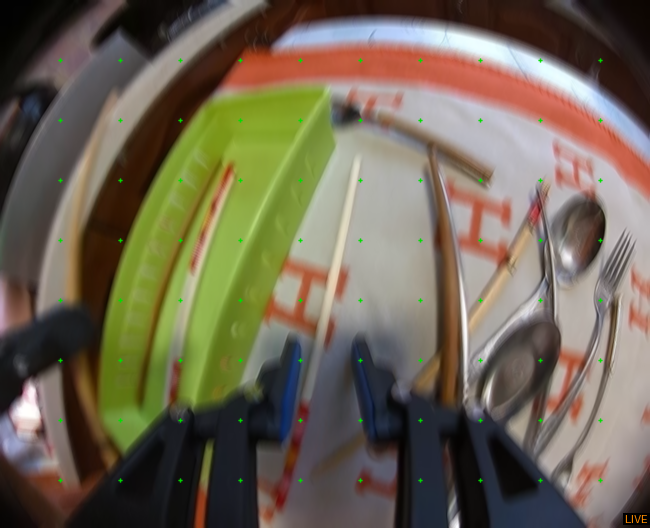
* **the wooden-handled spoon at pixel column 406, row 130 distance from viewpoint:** 14 cm
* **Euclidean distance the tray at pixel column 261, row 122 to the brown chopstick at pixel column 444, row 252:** 17 cm
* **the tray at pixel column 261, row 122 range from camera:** 16 cm
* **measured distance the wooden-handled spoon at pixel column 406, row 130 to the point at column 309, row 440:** 21 cm
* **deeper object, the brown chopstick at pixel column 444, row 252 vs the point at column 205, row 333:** the point at column 205, row 333
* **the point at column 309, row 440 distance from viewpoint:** 13 cm
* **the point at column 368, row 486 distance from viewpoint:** 11 cm
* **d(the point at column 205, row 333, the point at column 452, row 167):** 20 cm
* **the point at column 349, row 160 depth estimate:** 15 cm
